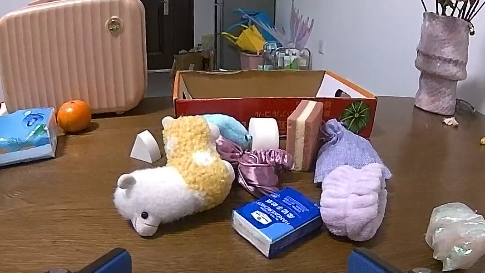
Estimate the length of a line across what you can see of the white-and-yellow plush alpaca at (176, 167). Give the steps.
Physical size ~ 11.2 cm
Opposite edges: (113, 197), (216, 150)
Size in pixels = sqrt((216 - 113)**2 + (197 - 150)**2) = 113 px
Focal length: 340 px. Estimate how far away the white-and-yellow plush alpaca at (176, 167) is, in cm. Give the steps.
Distance = focal length * physical size / size in pixels = 340 * 11.2 / 113 = 33.7 cm
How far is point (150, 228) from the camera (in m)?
0.306
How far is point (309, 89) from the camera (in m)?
0.729
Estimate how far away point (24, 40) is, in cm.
51.3
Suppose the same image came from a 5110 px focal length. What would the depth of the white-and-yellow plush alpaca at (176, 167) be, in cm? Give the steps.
Distance = focal length * physical size / size in pixels = 5110 * 11.2 / 113 = 506.5 cm
